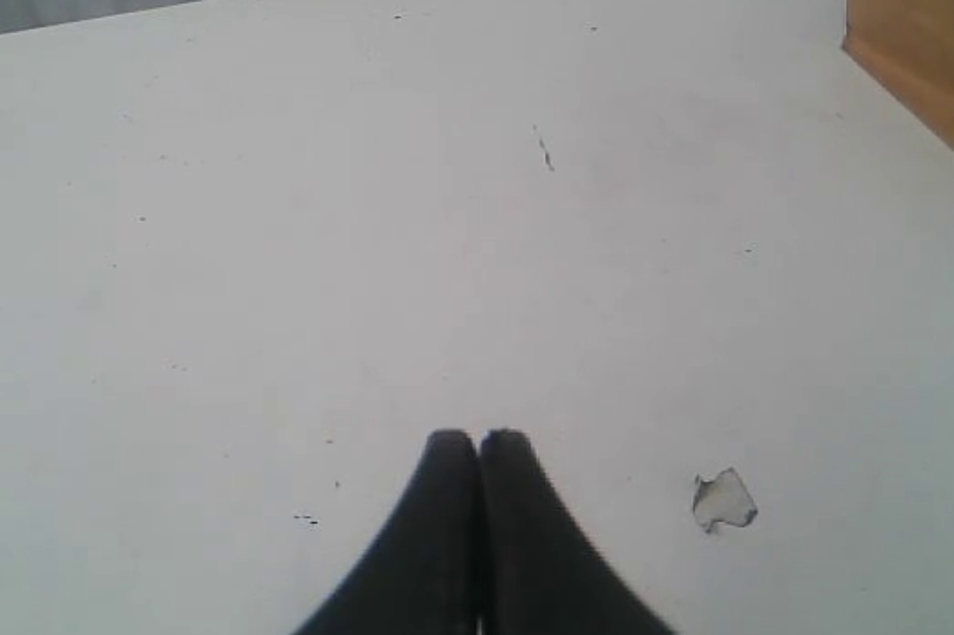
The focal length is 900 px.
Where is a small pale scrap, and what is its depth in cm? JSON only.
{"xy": [725, 499], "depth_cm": 29.4}
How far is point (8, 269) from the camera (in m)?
0.431
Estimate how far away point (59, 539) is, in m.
0.312
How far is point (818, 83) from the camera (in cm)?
47.8
